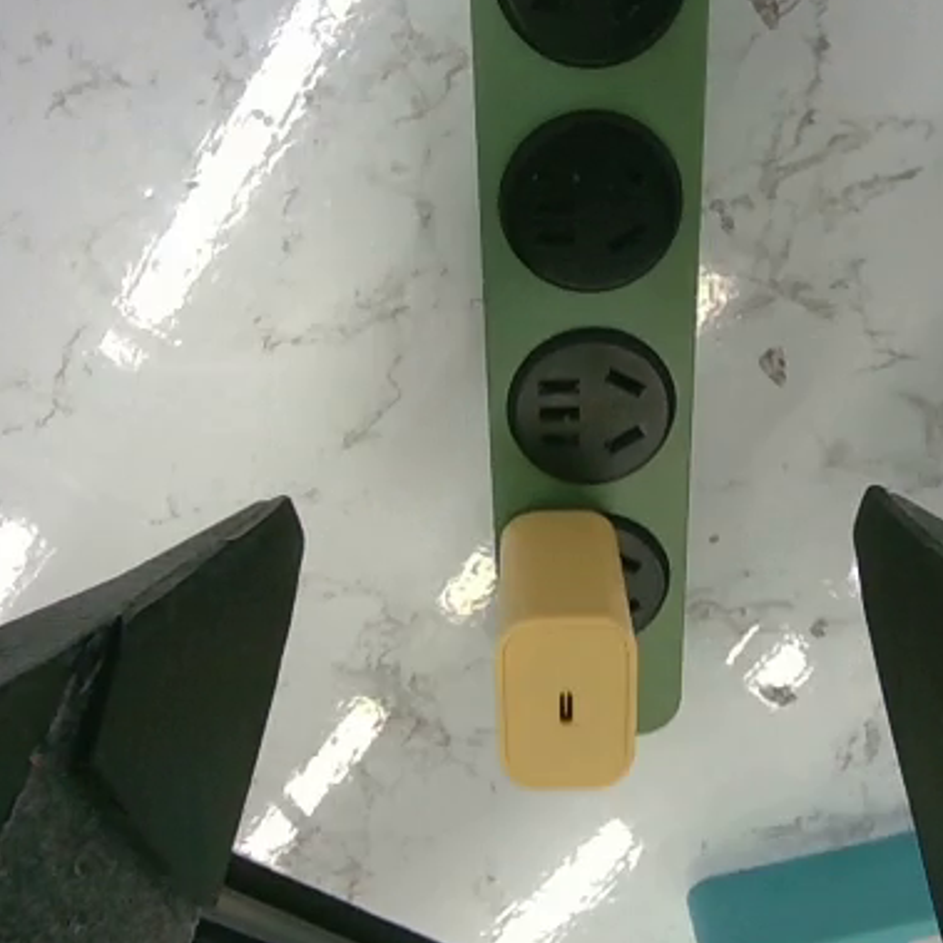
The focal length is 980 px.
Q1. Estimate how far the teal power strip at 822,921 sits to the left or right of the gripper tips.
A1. Right by 7.4 centimetres.

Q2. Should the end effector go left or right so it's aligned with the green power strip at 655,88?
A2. Right.

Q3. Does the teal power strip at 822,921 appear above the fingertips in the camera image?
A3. No.

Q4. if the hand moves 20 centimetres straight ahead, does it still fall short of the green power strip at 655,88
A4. No.

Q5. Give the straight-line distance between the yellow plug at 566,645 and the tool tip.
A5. 4.5 centimetres.

